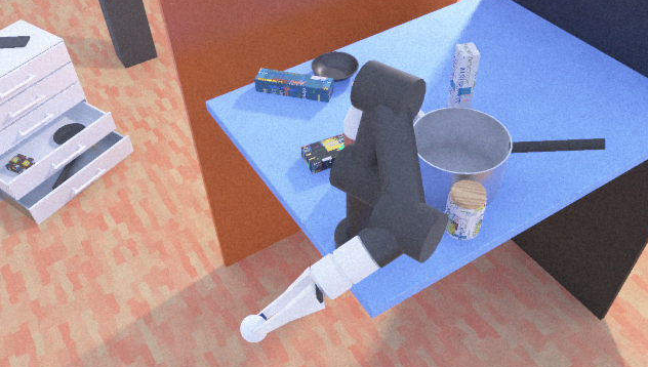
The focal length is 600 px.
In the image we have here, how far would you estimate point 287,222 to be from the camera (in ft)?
7.452

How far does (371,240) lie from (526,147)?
0.465m

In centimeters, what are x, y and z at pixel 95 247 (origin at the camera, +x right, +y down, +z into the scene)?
(-88.7, 24.9, 231.4)

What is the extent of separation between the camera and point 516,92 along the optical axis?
1494 mm

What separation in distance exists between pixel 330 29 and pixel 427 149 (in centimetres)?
62.8

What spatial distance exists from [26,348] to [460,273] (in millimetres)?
1537

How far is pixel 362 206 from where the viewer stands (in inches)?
41.46

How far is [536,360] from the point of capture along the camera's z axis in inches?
76.75

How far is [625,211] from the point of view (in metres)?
1.754

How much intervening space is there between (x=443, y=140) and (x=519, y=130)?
19.2 centimetres

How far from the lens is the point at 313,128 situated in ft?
4.675

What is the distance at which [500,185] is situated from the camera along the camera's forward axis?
4.144 ft

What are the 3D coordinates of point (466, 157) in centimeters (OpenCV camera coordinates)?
(31.2, -5.8, 133.7)

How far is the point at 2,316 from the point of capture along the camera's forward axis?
6.919ft

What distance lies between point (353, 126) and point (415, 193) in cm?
33.3

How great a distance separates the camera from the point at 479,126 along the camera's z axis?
129.4 cm

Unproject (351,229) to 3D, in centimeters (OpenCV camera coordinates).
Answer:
(5.0, 8.4, 111.5)

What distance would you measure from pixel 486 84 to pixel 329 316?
97.9cm
